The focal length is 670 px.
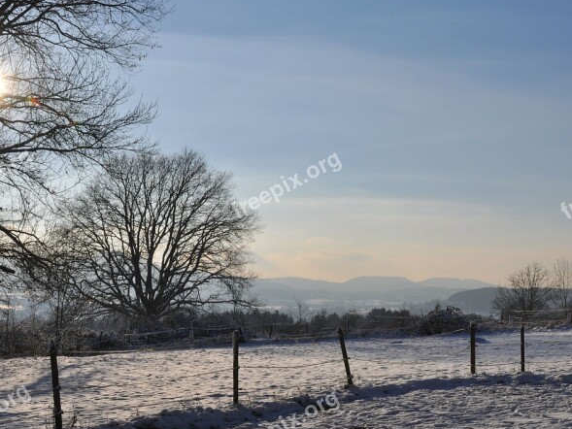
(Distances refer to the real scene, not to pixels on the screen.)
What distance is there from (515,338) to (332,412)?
56.8 ft

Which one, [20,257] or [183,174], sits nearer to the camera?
[20,257]

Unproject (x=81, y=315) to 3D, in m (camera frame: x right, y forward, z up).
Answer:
(-11.64, 38.64, -5.77)

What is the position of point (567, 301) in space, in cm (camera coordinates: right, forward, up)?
(3061, 7191, -945)

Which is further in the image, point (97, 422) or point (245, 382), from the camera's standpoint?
point (245, 382)

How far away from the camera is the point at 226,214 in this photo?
44.7 m

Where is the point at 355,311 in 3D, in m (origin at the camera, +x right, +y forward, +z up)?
(4.20, 40.18, -5.80)

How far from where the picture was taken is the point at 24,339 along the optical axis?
98.0 ft

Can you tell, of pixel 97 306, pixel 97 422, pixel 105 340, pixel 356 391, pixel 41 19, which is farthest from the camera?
pixel 97 306

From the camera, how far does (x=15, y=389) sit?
52.1 ft

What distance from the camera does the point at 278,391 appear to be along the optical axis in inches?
582

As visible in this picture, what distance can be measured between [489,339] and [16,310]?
19.4 m

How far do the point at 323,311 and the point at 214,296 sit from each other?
59.7 feet

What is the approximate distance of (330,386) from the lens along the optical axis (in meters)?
15.0

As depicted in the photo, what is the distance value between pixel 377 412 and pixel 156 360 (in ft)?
42.7

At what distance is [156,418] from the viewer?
11.7m

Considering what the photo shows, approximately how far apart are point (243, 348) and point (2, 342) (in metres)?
10.0

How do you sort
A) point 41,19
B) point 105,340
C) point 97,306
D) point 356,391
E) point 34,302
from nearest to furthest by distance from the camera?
1. point 356,391
2. point 41,19
3. point 34,302
4. point 105,340
5. point 97,306

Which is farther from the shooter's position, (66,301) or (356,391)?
(66,301)

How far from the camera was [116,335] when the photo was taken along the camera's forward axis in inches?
1285

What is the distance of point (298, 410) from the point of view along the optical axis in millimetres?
13239

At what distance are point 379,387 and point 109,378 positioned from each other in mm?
7666

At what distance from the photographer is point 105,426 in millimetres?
11083
